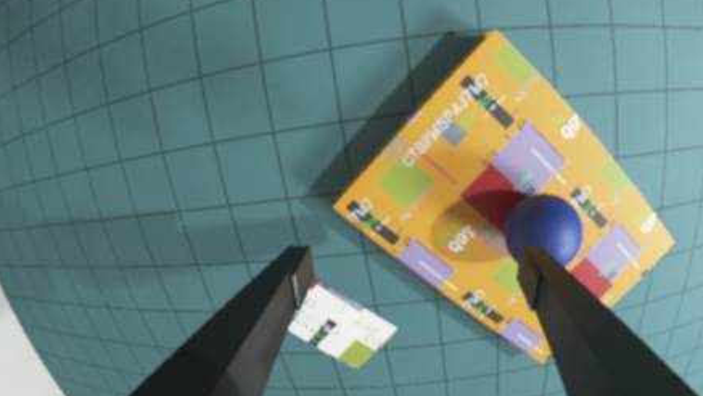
Q1. What is the distance between the camera and the card near (340,325)? Report lengths in inches.
A1. 10.6 inches

Q2. Need the farther of the ball near (544,227) and the book near (480,177) from the camera.
A2. the book

Q3. How far away from the viewer does the spot at (65,81) sit? Report lengths in inches.
A3. 9.2 inches

